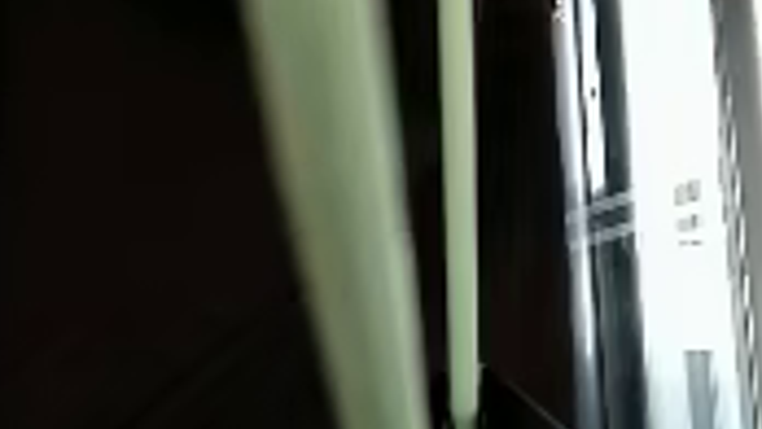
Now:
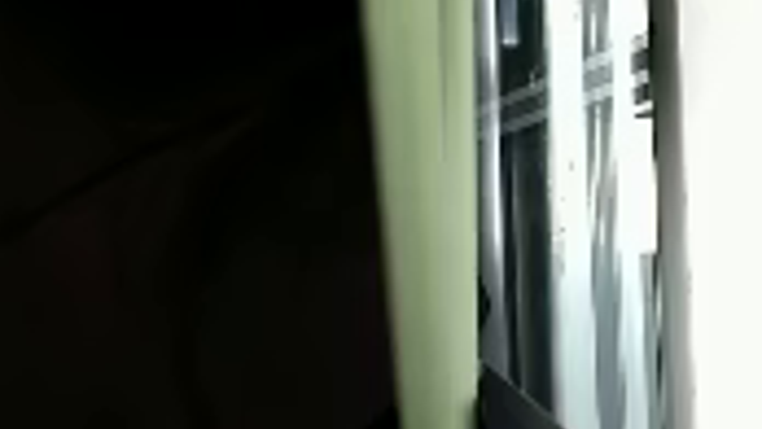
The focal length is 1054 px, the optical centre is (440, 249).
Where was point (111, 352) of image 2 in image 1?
out of view
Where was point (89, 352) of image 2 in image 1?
out of view
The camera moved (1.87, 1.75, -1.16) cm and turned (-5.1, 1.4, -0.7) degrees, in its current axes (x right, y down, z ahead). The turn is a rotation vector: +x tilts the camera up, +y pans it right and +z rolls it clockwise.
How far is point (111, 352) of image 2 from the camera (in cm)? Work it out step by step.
Match in image 1: out of view, so can't triangulate
Estimated depth ~ 24.3 cm
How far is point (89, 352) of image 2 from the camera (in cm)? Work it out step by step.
Match in image 1: out of view, so can't triangulate
Estimated depth ~ 24.1 cm
